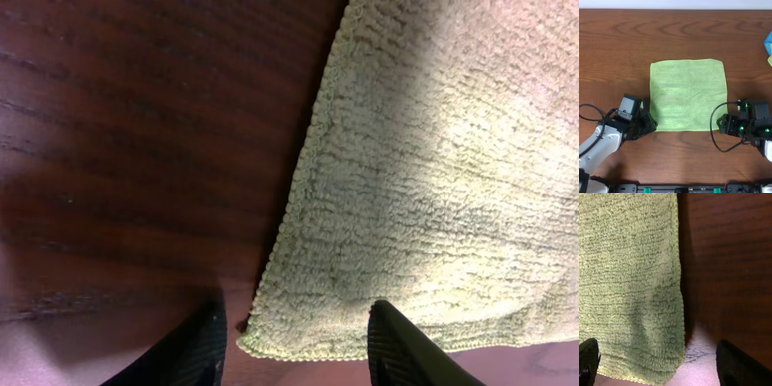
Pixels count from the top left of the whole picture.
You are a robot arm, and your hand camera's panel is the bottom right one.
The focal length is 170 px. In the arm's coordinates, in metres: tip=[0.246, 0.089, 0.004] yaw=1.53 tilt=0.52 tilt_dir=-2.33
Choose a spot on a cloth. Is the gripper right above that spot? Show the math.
Cloth: pixel (593, 273)
Where the gripper would land: (660, 347)
Offset right in the picture ≈ -0.058 m
Offset up in the picture ≈ 0.042 m
Picture right, in the arm's axes = (cos(yaw), sin(yaw)) = (cos(1.53), sin(1.53)) = (0.041, 0.999)
Picture up, in the arm's axes = (-sin(yaw), cos(yaw)) = (-0.999, 0.041)
Move = offset right × picture right + offset up × picture up = -0.058 × (0.041, 0.999) + 0.042 × (-0.999, 0.041) = (-0.044, -0.056) m
Goal = tip + move = (0.246, 0.089) + (-0.044, -0.056) = (0.202, 0.033) m
Distance to move = √((-0.044)² + (-0.056)²) = 0.071 m
Lined up (within 0.02 m)? 0.071 ≥ 0.02, so no
